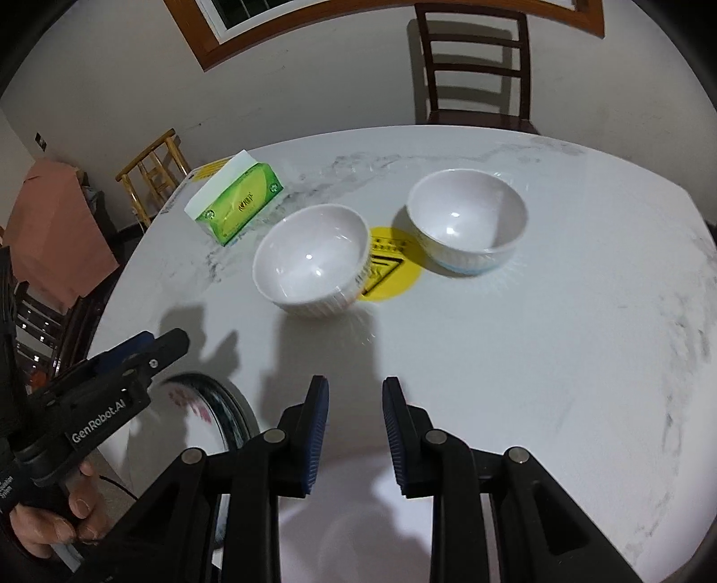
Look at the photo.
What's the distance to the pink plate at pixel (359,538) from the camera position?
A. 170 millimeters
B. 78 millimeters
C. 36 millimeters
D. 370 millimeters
A
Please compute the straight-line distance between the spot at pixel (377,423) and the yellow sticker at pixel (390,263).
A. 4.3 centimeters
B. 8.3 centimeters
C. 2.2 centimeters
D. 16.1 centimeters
D
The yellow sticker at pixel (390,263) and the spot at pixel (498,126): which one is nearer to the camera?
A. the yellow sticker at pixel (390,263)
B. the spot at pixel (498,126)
A
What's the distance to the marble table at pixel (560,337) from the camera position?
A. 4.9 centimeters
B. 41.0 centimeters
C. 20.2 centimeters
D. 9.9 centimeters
C
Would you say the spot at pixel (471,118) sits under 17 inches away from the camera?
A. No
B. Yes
A
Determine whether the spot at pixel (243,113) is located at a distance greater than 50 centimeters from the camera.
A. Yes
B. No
A
